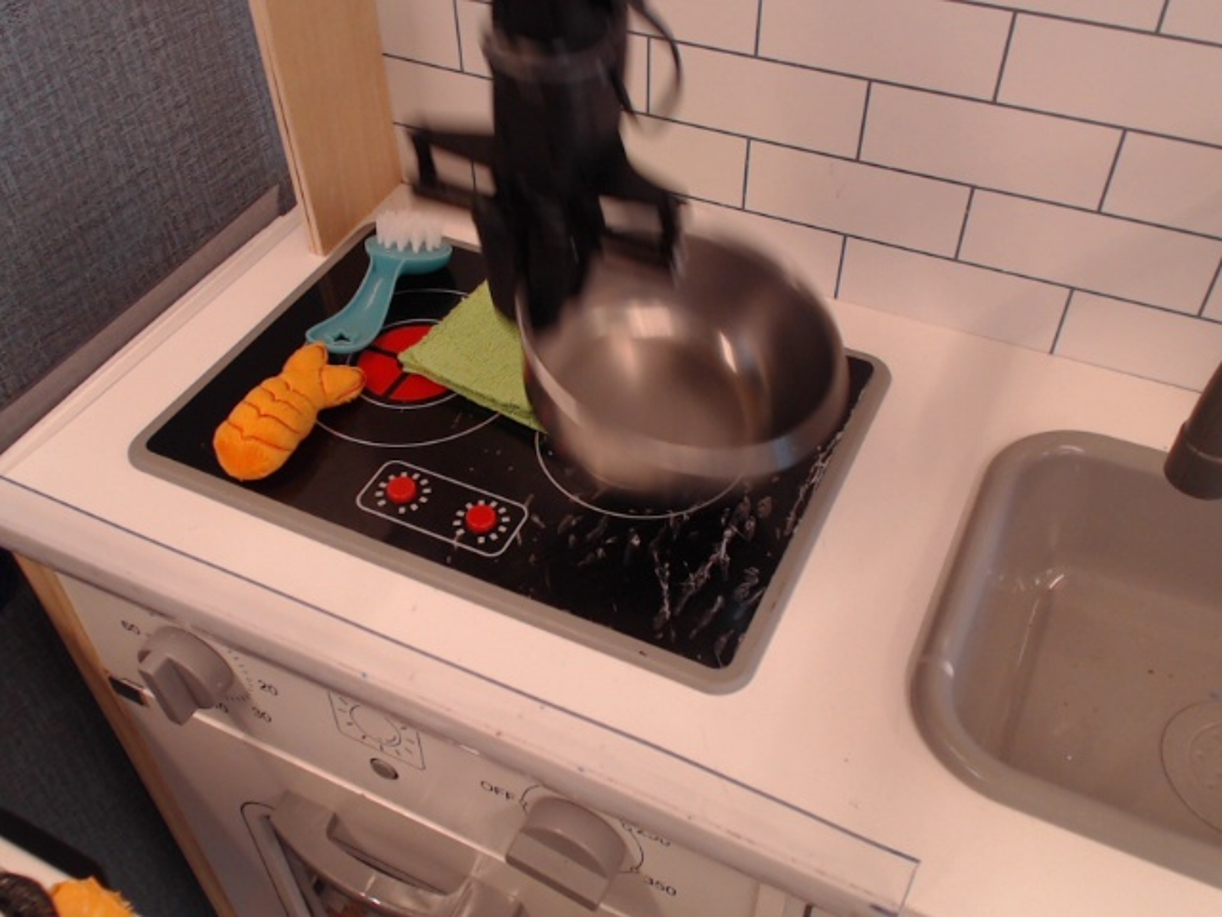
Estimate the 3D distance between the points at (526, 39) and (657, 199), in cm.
6.7
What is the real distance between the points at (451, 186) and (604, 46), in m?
0.08
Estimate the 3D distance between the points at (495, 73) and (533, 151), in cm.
2.7
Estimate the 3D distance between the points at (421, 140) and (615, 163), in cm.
6.7
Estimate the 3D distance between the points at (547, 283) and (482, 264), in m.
0.03
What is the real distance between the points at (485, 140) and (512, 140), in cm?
2.8
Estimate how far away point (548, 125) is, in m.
0.36
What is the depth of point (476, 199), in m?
0.40
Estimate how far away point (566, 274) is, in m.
0.40
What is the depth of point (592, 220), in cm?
40.1
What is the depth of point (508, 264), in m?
0.41
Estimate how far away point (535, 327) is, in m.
0.42
